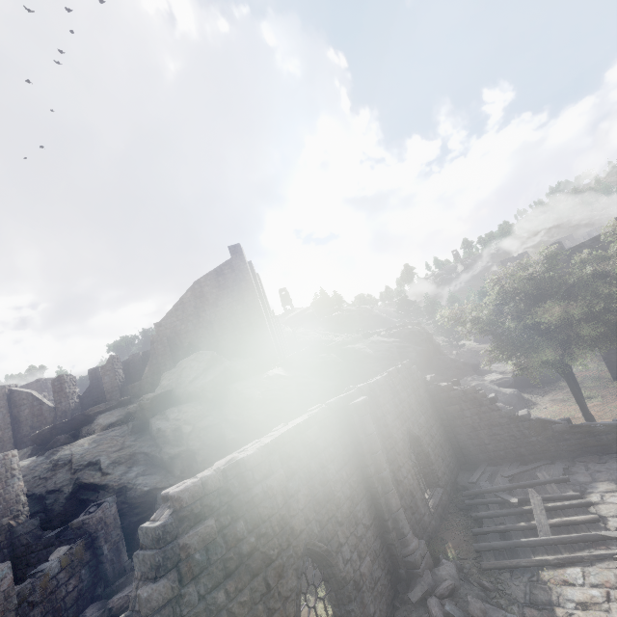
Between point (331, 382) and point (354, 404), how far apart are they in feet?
41.5

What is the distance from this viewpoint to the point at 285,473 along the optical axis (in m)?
8.30

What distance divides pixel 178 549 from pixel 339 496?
5.21 meters

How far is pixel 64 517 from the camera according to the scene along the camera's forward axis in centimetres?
1748

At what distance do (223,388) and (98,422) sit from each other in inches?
436

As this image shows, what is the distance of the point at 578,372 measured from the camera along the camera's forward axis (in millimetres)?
31203

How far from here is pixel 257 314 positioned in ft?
97.5

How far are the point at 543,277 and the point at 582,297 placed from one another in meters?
2.24

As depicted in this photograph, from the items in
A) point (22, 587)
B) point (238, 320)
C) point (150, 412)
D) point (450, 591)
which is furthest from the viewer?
point (238, 320)

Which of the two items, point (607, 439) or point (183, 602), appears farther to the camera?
point (607, 439)

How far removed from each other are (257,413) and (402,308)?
6196 cm

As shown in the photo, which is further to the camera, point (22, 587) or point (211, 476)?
point (22, 587)

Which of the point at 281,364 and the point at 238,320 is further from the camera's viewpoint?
the point at 238,320

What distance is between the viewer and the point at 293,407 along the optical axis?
68.8 feet

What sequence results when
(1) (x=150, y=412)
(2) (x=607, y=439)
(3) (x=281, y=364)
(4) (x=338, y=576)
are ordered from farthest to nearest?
(3) (x=281, y=364)
(1) (x=150, y=412)
(2) (x=607, y=439)
(4) (x=338, y=576)

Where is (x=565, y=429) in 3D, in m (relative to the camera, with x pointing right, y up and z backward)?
(12.72, -5.99, -15.27)

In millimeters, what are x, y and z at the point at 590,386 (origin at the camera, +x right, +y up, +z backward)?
(24208, -6662, -26484)

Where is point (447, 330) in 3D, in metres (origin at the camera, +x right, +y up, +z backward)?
(22.68, -3.53, -50.22)

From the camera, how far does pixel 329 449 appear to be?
1003 cm

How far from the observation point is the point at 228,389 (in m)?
21.8

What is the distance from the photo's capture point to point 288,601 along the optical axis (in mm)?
7047

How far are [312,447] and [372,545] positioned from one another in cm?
384

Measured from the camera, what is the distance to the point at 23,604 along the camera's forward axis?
11070mm
